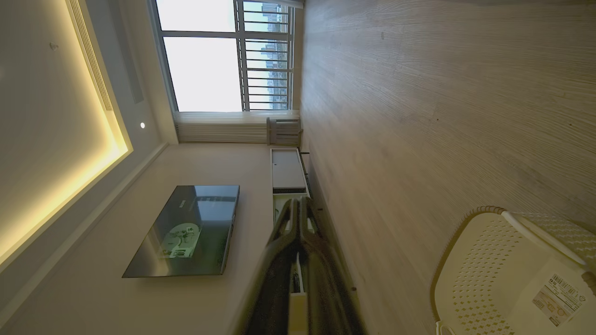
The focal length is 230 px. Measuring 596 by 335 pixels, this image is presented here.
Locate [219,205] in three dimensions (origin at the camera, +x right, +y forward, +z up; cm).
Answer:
(-81.8, 242.5, -40.6)

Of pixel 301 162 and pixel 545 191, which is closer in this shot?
pixel 545 191

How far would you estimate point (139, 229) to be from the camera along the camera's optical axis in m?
2.29

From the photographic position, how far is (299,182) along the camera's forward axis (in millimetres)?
2264

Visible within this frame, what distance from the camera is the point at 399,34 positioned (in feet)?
2.84

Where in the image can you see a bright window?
(219, 56)

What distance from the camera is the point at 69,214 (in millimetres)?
2365

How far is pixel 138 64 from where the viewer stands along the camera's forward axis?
12.506 feet

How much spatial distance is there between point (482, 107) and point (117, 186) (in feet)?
12.63

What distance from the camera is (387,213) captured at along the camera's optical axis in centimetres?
101.2

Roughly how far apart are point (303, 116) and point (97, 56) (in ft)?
9.33

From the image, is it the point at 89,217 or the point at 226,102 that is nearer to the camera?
the point at 89,217

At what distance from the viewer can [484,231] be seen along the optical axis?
40.6cm

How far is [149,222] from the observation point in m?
2.38

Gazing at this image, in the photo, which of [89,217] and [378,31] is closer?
[378,31]

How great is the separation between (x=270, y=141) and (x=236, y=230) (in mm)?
1946

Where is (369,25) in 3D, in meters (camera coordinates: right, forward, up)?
(0.355, 1.125, 0.701)

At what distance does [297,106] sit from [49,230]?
345.2 centimetres

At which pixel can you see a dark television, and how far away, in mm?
(190,227), 2161 mm
